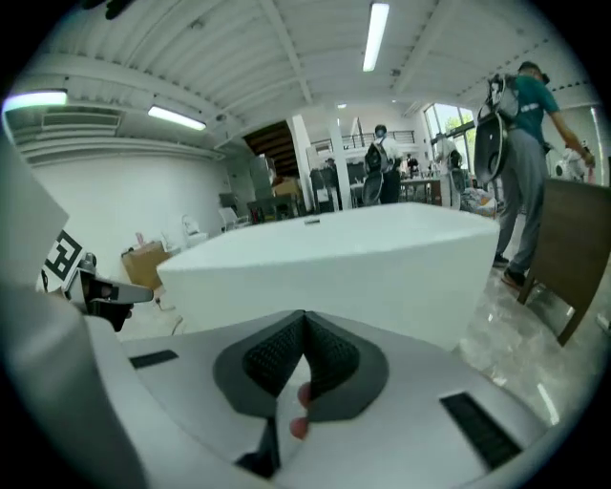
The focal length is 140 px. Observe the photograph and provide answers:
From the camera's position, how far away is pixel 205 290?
0.45 meters

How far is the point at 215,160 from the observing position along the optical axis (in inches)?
145.86

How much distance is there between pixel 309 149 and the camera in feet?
12.93

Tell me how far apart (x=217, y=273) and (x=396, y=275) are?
0.52 meters

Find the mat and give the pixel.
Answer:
(289,406)

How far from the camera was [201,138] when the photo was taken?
2.63 meters

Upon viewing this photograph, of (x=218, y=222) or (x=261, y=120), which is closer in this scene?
(x=261, y=120)

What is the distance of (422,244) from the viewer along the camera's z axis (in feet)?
0.96

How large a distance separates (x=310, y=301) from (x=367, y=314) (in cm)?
16.7

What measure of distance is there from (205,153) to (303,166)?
2.62 m

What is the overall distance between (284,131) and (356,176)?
2261 mm

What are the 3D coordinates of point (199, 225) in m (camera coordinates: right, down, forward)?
(-2.713, -0.378, 3.186)

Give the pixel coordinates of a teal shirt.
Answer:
(534,107)

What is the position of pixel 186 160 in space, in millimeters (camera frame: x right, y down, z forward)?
(-3015, -2033, 2759)

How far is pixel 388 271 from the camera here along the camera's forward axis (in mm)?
318

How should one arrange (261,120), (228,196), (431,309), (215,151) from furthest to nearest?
1. (228,196)
2. (215,151)
3. (261,120)
4. (431,309)

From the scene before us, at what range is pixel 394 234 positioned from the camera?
1.286ft

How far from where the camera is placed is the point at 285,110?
2.43 metres

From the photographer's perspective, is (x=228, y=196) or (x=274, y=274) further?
(x=228, y=196)
